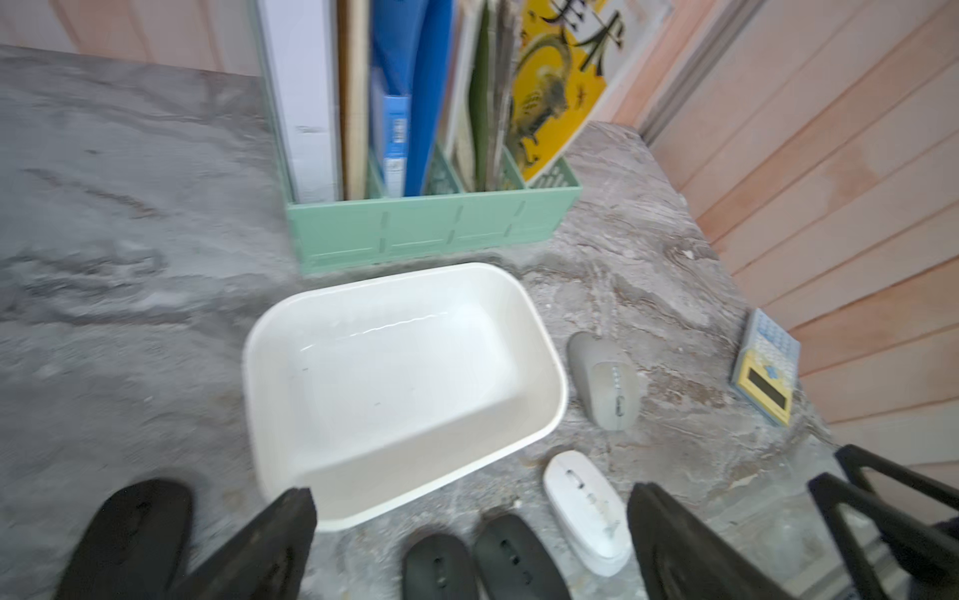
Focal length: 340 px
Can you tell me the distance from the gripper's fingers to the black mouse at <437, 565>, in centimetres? 20.6 cm
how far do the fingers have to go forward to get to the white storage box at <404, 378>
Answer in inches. 7.8 in
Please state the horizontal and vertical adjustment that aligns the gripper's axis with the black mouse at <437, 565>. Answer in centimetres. 2.5 cm to the left, then 18.8 cm down
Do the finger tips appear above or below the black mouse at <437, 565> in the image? above
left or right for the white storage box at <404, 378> left
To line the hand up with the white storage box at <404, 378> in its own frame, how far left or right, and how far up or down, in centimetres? 6.4 cm to the left, then 11.7 cm down
